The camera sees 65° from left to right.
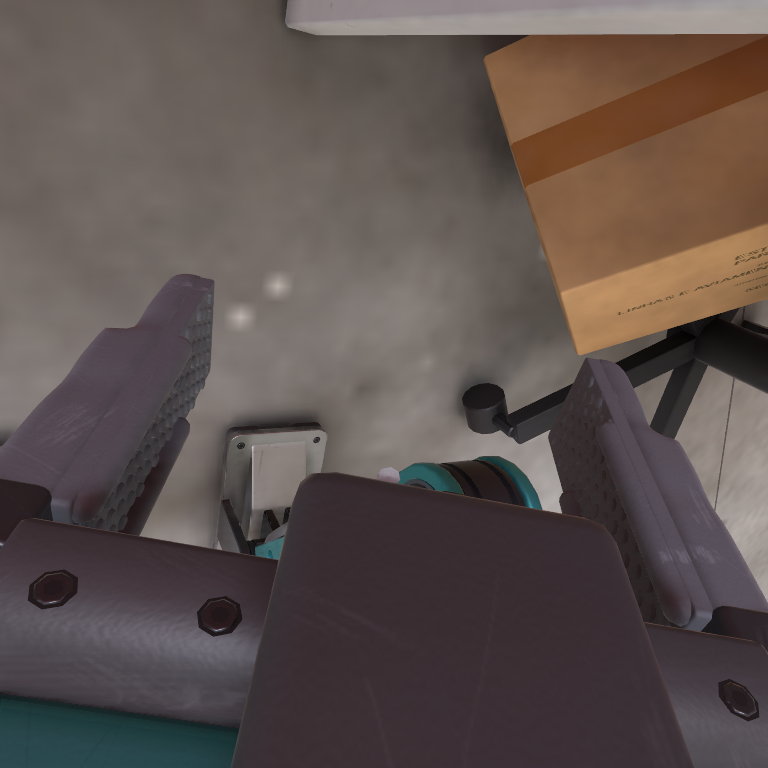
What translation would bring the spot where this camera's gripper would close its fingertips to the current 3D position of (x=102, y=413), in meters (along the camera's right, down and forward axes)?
(-0.050, 0.010, -0.058)

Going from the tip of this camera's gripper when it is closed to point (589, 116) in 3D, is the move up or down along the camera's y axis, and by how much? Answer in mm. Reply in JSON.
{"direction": "up", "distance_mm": 204}

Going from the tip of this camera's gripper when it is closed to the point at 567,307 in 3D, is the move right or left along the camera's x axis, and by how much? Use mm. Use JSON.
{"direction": "right", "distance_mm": 141}

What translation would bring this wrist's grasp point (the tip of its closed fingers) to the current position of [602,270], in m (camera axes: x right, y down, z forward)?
(0.157, -0.077, 0.277)

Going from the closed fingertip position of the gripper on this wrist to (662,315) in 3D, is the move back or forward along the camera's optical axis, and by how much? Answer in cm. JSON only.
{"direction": "forward", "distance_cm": 36.4}

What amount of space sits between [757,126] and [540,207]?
0.505ft

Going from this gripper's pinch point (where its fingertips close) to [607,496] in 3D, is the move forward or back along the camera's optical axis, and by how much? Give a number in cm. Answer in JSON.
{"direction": "back", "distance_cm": 3.0}

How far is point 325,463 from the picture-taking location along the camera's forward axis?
29.13 inches

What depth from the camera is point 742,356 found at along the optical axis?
716mm

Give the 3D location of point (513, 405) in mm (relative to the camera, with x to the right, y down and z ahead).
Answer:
(184, 31, 851)

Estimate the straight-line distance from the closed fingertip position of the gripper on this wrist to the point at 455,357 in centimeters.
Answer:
60.8

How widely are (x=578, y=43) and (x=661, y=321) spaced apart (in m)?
0.24

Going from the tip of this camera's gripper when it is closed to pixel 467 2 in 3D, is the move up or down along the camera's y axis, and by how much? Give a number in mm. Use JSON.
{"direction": "up", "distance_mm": 178}

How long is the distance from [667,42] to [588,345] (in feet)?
0.82

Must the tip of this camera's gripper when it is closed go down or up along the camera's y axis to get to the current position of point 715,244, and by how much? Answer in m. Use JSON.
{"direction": "up", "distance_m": 0.091}

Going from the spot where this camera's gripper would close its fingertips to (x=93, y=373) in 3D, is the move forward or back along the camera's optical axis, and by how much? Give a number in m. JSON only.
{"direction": "back", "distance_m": 0.050}

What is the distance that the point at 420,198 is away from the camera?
2.079 feet

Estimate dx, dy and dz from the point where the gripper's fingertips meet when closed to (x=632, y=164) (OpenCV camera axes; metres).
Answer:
(0.183, -0.159, 0.289)

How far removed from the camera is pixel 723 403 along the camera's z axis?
111.9cm

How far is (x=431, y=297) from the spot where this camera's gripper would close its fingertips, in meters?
0.55
